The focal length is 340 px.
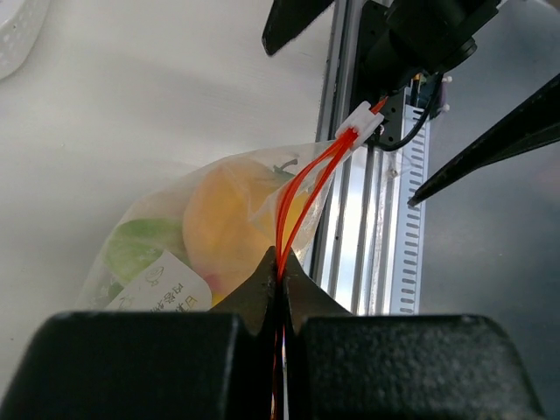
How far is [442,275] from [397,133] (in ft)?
0.596

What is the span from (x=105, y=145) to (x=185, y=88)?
0.324 feet

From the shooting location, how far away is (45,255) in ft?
0.942

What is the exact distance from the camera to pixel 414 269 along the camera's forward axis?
0.403m

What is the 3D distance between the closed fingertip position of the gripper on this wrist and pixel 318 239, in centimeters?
22.7

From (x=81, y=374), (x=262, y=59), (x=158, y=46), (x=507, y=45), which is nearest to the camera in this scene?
(x=81, y=374)

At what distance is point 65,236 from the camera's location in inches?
11.58

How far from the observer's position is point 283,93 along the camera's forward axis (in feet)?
1.279

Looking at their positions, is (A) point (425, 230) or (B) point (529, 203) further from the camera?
(B) point (529, 203)

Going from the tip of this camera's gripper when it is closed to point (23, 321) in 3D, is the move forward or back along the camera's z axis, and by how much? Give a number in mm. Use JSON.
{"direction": "forward", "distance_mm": 124}

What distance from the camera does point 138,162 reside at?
325mm

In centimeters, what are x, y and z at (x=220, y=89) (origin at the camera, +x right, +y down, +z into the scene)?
(-6.8, -13.2, 36.6)

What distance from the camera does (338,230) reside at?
380 mm

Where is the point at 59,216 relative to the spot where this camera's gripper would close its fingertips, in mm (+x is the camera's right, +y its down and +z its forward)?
(-193, -14, 146)

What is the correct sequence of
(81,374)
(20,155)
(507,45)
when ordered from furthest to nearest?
1. (507,45)
2. (20,155)
3. (81,374)

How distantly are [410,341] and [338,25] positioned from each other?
47.7cm

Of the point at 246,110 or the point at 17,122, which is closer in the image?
the point at 17,122

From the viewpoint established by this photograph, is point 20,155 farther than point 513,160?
No

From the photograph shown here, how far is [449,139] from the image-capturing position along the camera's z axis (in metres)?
0.456

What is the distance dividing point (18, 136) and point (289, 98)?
265 millimetres

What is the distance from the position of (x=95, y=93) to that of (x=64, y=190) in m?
0.098

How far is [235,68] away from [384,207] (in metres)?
0.232

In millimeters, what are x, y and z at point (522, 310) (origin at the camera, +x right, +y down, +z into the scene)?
(316, 128, 445)

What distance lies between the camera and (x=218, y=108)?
36.1cm

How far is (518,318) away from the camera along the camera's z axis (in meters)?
0.441

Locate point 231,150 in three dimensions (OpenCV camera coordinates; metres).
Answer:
(-0.054, -0.065, 0.357)

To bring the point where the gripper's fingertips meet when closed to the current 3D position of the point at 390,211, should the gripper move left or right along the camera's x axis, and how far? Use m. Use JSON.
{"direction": "right", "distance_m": 0.130}
